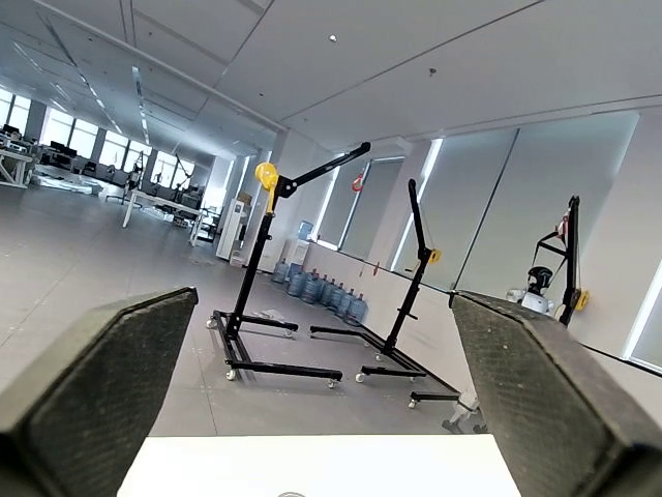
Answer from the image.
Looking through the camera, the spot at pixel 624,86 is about 7.0 feet away.
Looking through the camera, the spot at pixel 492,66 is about 8.1 feet away.
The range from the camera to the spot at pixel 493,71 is 8.3 feet.
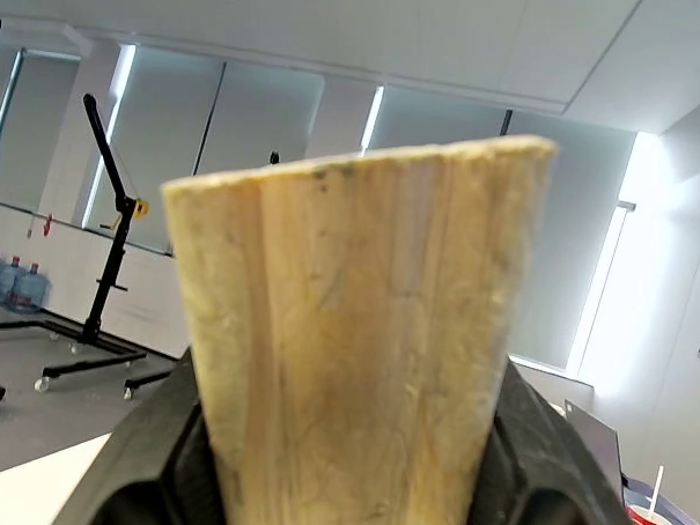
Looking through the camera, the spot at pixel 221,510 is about 0.2 feet away.
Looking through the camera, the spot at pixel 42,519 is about 1.3 feet away.
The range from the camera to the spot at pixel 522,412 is 0.2 feet.
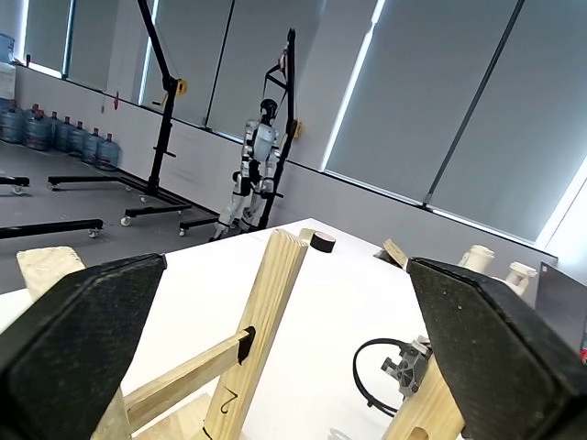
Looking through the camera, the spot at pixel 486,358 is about 0.2 feet away.
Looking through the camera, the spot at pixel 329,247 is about 3.3 feet away.
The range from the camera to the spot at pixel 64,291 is 0.2 feet.
